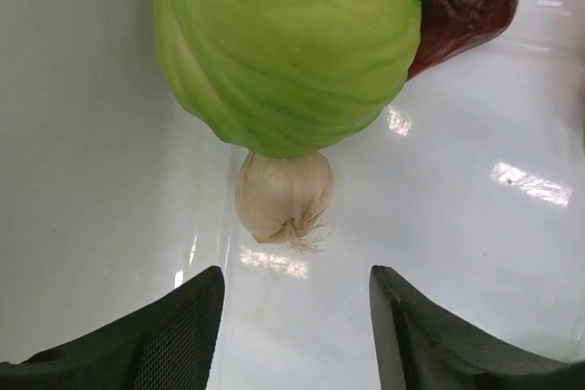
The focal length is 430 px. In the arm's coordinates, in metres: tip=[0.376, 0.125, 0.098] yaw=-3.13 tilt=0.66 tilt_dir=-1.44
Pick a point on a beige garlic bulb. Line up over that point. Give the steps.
Beige garlic bulb: pixel (268, 210)
Going straight down, the gripper lands at: (312, 231)
Gap right in the image ≈ -0.018 m
Gap up in the image ≈ 0.012 m
Image right, in the arm's axes = (cos(yaw), sin(yaw)) = (cos(-3.13), sin(-3.13)) = (-1.000, -0.012)
Image up, in the arm's axes = (-sin(yaw), cos(yaw)) = (0.012, -1.000)
Move = gap right · image right + gap up · image up = -0.018 · (-1.000, -0.012) + 0.012 · (0.012, -1.000) = (0.018, -0.012) m
Target = tip + move = (0.376, 0.125) + (0.018, -0.012) = (0.394, 0.113) m
Length of the move = √(0.018² + (-0.012)²) = 0.022 m
Lined up before the move (within 0.02 m)? 0.022 ≥ 0.02, so no
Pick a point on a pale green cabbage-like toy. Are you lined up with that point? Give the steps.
Pale green cabbage-like toy: pixel (288, 49)
Going straight down, the gripper lands at: (312, 231)
Gap right in the image ≈ -0.001 m
Gap up in the image ≈ 0.072 m
Image right, in the arm's axes = (cos(yaw), sin(yaw)) = (cos(-3.13), sin(-3.13)) = (-1.000, -0.012)
Image up, in the arm's axes = (-sin(yaw), cos(yaw)) = (0.012, -1.000)
Move = gap right · image right + gap up · image up = -0.001 · (-1.000, -0.012) + 0.072 · (0.012, -1.000) = (0.002, -0.072) m
Target = tip + move = (0.376, 0.125) + (0.002, -0.072) = (0.378, 0.053) m
Length of the move = √(0.002² + (-0.072)²) = 0.072 m
Lined up (within 0.02 m)? 0.072 ≥ 0.02, so no
